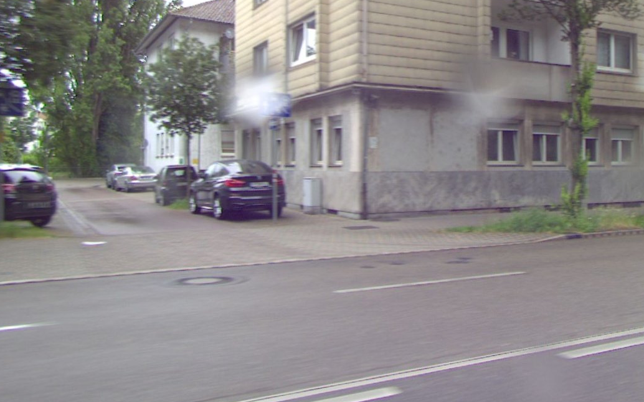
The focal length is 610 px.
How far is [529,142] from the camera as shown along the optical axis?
19071 millimetres

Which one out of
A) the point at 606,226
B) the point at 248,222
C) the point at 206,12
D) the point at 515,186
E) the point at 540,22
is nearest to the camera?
the point at 606,226

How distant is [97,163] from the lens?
56.8 m

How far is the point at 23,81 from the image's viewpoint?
13793 millimetres

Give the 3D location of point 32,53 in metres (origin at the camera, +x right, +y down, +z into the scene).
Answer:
(-5.80, -2.88, 12.77)

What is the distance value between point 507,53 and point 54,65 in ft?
48.2

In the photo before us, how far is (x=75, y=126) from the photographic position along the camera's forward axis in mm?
55290

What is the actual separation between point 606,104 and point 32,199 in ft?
58.2

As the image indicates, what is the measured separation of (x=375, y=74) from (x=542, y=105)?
247 inches

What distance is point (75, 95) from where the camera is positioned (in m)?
53.7

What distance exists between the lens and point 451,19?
1737 centimetres

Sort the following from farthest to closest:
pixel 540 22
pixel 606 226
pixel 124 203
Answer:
pixel 124 203, pixel 540 22, pixel 606 226

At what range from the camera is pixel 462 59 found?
698 inches

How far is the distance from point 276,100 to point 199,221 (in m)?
3.52

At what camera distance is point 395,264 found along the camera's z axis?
31.0 feet

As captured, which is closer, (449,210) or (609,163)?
(449,210)

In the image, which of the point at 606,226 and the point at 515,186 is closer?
the point at 606,226

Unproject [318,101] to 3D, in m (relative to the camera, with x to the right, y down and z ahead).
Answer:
(-0.09, -2.89, 18.38)

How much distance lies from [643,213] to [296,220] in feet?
30.0

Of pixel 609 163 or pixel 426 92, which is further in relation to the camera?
pixel 609 163

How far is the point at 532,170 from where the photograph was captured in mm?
19041

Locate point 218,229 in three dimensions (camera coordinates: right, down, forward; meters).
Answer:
(-2.30, 0.60, 14.21)

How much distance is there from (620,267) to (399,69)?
377 inches
